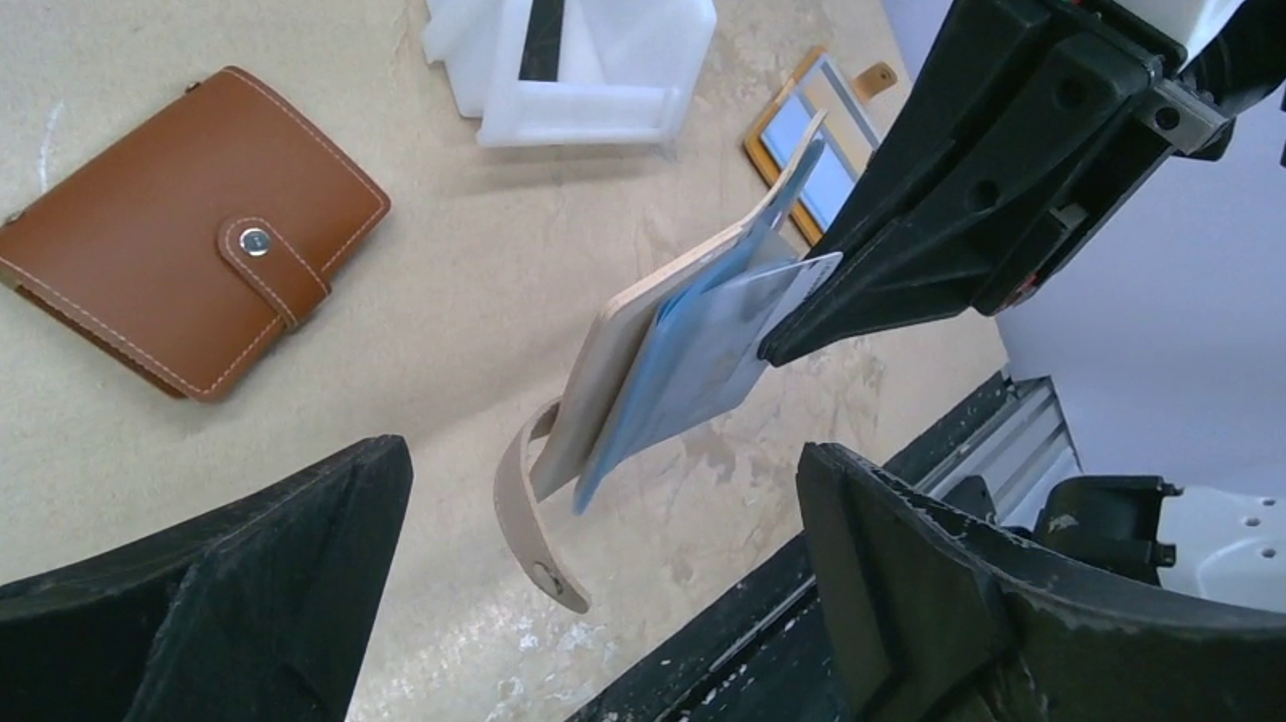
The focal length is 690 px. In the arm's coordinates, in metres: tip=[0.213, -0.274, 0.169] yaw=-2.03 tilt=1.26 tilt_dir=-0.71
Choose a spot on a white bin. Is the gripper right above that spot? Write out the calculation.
White bin: at (639, 20)
Where the gripper would land: (370, 509)
Offset right in the image: about 0.091 m
Offset up in the image: about 0.253 m
Image right, in the arm's axes = (cos(yaw), sin(yaw)) = (cos(-2.03), sin(-2.03)) = (-0.443, -0.896)
Image up, in the arm's axes = (-sin(yaw), cos(yaw)) = (0.896, -0.443)
Move = offset right * image right + offset up * image up = 0.091 * (-0.443, -0.896) + 0.253 * (0.896, -0.443) = (0.186, -0.194) m
New position = tip + move = (0.213, -0.274) + (0.186, -0.194) = (0.399, -0.468) m
Length of the move = sqrt(0.186^2 + (-0.194)^2) = 0.269 m
Lined up (within 0.02 m)? 0.269 >= 0.02, so no
